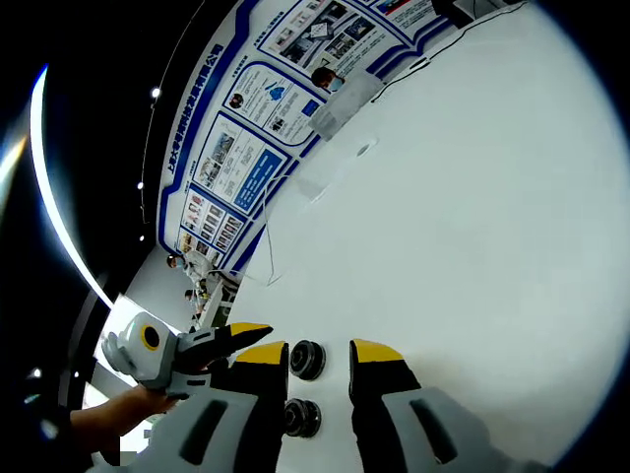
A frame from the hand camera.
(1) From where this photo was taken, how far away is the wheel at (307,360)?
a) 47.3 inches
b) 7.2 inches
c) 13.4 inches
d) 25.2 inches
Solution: b
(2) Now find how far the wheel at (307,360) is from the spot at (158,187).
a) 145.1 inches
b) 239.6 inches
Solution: a
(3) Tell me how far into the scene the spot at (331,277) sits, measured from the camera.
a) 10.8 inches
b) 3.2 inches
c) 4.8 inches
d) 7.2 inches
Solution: a
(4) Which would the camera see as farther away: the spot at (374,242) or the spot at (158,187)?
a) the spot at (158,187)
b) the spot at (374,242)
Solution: a
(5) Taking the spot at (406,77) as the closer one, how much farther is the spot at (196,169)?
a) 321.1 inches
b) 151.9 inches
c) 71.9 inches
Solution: c
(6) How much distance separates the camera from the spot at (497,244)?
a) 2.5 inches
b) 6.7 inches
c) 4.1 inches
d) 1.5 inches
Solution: c
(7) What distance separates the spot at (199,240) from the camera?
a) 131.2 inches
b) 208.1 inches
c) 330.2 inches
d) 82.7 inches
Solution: a
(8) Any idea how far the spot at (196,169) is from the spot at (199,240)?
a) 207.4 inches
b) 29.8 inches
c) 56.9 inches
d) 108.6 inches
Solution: c
